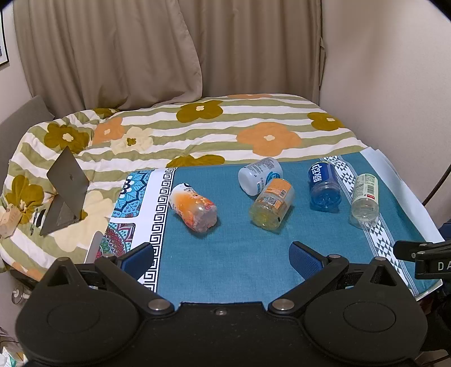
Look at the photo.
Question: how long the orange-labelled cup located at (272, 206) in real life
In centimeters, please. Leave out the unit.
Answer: 9.7

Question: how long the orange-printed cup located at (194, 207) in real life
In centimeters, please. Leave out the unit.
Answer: 9.9

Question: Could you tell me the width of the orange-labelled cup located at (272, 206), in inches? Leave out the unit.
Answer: 2.3

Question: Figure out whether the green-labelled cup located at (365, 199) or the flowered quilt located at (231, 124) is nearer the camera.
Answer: green-labelled cup

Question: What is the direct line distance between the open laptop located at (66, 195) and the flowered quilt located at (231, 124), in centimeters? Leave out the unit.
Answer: 80.8

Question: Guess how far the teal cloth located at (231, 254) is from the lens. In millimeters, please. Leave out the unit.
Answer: 346

